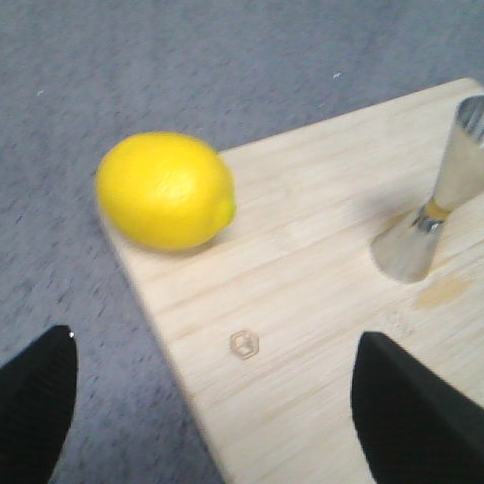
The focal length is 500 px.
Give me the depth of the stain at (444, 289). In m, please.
0.325m
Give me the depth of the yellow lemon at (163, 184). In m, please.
0.267m
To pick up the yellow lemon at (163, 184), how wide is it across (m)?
0.078m
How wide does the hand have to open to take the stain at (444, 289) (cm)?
1.7cm
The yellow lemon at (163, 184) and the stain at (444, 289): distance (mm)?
196mm
